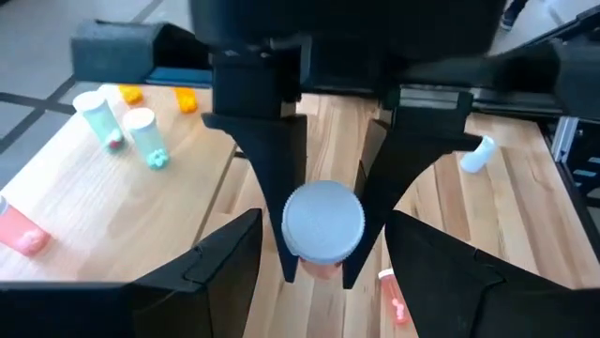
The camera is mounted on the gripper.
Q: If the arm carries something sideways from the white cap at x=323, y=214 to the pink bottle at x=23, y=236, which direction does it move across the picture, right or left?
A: left
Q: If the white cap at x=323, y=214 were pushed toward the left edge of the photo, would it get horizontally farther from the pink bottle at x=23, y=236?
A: no
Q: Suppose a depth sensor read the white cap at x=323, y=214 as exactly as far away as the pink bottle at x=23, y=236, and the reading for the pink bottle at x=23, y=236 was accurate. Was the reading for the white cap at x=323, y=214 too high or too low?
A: too high
